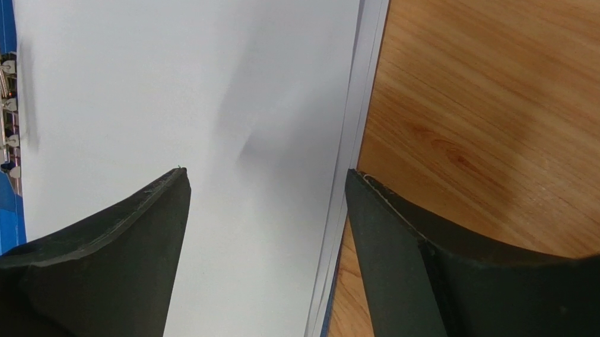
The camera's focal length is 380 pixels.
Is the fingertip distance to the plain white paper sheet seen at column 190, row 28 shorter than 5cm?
no
